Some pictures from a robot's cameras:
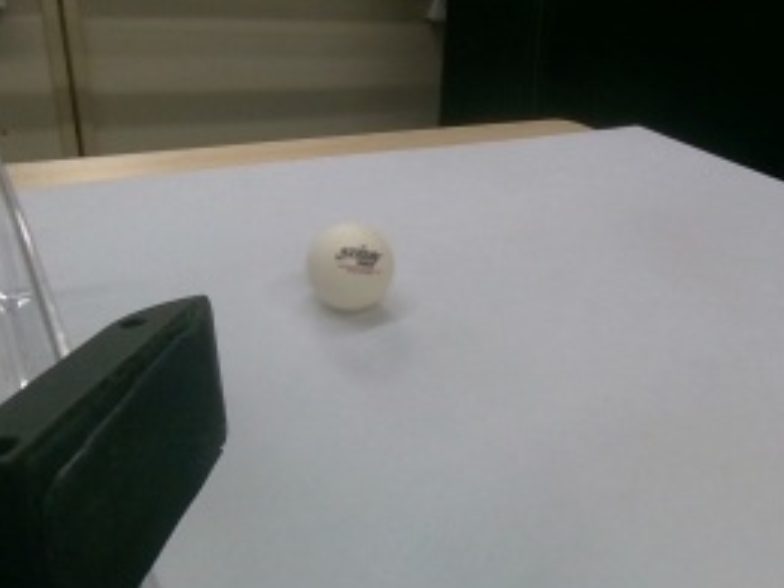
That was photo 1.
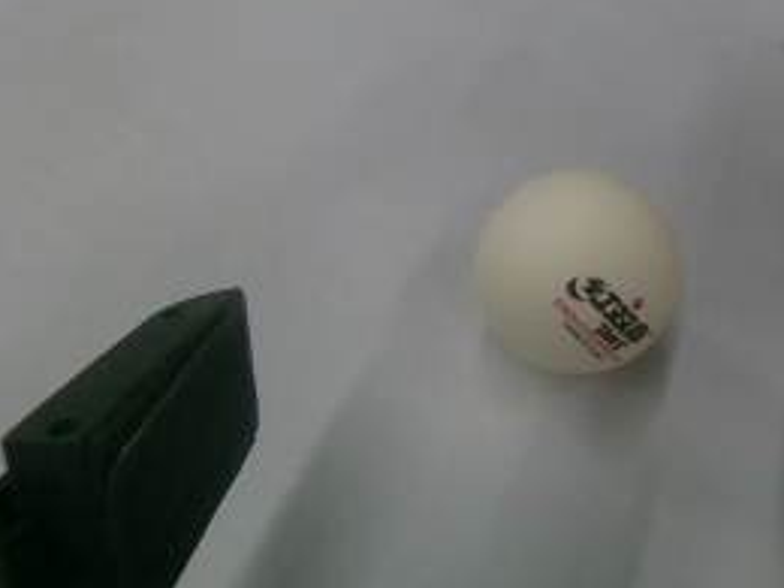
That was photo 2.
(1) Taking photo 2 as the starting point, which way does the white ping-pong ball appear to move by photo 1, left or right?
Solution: left
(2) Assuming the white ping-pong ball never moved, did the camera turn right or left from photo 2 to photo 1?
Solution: right
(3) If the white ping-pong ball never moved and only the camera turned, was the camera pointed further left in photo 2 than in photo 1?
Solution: yes
